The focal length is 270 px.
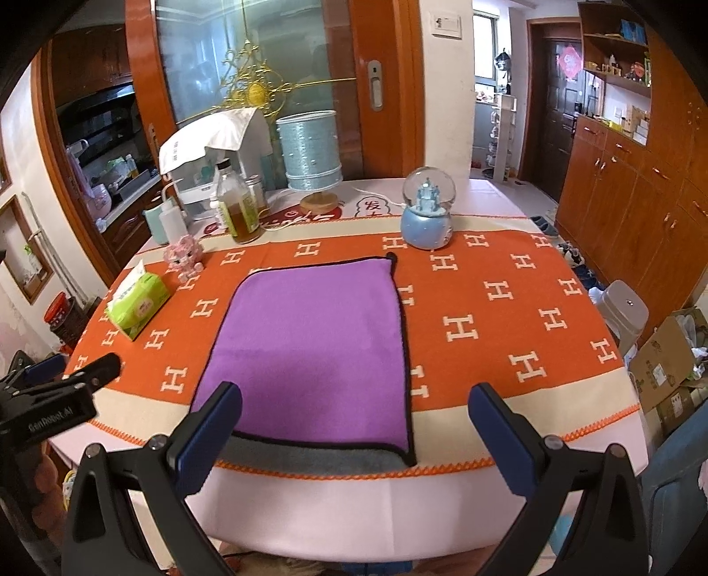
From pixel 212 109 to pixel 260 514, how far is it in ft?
3.249

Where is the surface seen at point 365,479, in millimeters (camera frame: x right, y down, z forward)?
(11, 185, 245)

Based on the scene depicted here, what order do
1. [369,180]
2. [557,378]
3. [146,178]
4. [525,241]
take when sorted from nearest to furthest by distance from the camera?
[557,378] < [525,241] < [369,180] < [146,178]

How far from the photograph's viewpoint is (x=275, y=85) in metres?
0.574

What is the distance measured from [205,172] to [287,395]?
688 millimetres

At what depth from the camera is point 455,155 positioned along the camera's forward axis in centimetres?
71.7

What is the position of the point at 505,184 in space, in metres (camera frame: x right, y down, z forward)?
(1.672, -1.328, 2.449)

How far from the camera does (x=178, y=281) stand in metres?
0.510

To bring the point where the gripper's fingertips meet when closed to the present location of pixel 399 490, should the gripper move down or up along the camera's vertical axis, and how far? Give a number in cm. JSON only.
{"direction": "down", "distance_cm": 15.7}

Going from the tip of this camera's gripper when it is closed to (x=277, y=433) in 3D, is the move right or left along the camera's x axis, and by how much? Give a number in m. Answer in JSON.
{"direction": "left", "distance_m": 0.091}

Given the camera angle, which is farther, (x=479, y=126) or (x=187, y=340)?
(x=479, y=126)

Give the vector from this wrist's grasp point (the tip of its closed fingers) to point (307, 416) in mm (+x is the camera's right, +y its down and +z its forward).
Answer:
(-56, 94, 167)

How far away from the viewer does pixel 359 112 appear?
2.122 ft

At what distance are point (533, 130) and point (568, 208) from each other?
1.371 m

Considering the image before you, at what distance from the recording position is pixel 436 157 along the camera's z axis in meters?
0.727

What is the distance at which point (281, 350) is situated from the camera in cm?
36.4

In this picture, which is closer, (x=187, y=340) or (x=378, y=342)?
(x=378, y=342)

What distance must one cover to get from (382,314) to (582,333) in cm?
34.1

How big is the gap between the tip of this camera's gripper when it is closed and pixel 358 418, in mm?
187

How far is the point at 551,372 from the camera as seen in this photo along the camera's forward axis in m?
0.296

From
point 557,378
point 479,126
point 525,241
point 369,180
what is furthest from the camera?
point 479,126

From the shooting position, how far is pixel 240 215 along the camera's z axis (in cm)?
52.1

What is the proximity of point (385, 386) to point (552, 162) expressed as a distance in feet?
10.423

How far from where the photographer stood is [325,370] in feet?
1.111

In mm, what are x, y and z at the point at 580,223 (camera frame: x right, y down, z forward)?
(1697, -609, 1438)

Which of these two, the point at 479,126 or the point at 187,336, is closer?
the point at 187,336

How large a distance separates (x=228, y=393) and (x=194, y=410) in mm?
282
